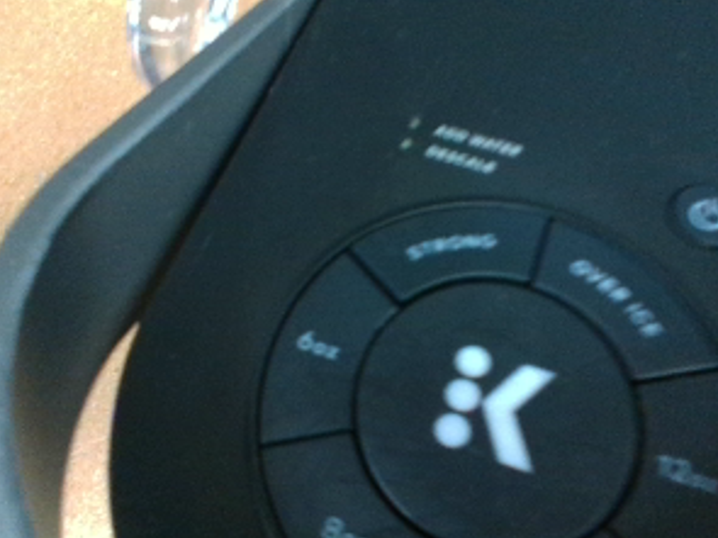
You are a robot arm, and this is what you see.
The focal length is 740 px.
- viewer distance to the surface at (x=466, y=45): 0.132 m
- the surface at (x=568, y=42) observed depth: 0.130 m
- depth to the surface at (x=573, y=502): 0.099 m
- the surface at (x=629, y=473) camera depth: 0.100 m
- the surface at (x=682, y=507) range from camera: 0.098 m
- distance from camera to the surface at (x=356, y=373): 0.109 m
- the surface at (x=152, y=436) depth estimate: 0.108 m
